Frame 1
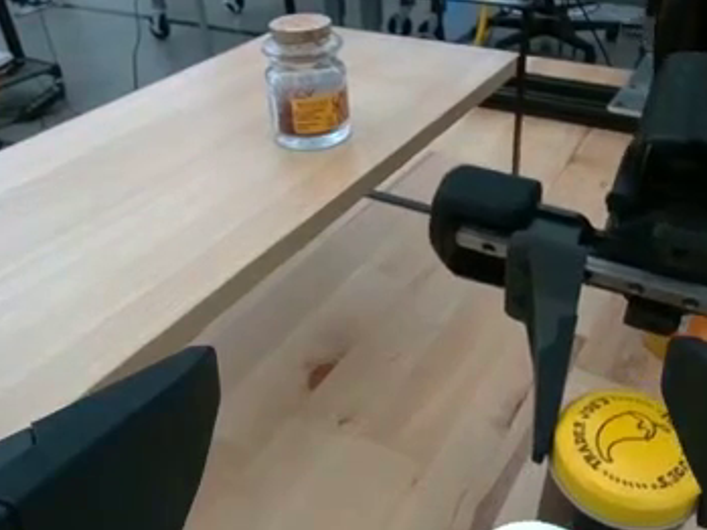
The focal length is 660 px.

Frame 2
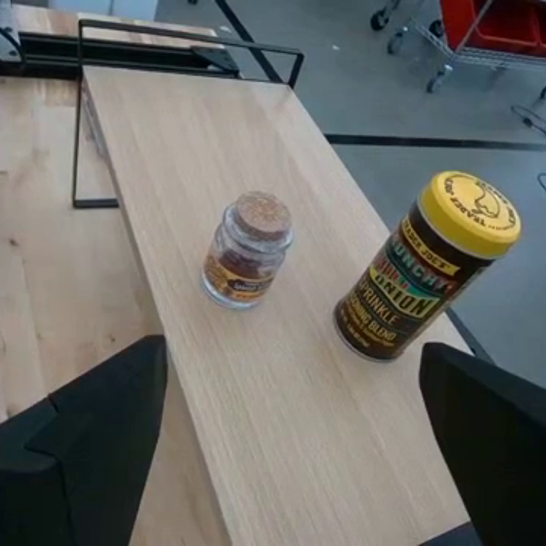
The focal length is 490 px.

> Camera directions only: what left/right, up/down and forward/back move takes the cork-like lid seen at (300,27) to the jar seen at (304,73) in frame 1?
right: 0.2 centimetres, down: 2.1 centimetres, forward: 0.4 centimetres
